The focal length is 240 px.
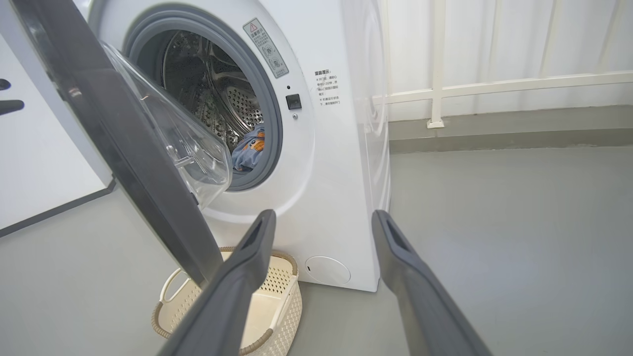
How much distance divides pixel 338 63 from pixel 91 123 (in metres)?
0.26

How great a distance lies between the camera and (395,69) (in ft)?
3.41

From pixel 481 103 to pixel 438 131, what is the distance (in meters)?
0.26

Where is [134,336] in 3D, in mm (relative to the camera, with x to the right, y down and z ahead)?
(-451, 397, 577)

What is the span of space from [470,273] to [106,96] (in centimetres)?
68.5

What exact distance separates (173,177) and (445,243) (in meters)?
0.65

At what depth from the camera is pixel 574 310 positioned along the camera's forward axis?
42.2cm

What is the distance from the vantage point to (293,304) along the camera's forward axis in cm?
46.9

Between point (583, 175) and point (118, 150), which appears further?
point (583, 175)

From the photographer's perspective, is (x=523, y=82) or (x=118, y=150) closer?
(x=118, y=150)

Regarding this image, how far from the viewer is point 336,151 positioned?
1.219 ft

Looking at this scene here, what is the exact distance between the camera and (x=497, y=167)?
875 millimetres

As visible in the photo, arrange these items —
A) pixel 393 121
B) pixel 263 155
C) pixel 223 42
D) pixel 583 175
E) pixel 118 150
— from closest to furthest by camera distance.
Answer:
pixel 118 150, pixel 223 42, pixel 263 155, pixel 583 175, pixel 393 121

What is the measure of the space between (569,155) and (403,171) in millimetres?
599

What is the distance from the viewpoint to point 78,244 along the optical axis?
3.363ft

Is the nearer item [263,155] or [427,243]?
[263,155]

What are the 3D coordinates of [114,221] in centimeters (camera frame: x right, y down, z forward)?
(-97.9, 21.2, 114.4)

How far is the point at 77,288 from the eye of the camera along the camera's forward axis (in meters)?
0.77

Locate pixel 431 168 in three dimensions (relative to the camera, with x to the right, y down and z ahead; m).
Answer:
(0.461, -0.036, 0.962)

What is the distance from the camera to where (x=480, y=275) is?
53.0 cm

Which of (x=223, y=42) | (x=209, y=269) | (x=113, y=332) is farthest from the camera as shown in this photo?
(x=113, y=332)

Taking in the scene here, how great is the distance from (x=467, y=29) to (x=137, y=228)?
1.58 meters

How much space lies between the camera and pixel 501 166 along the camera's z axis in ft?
2.87
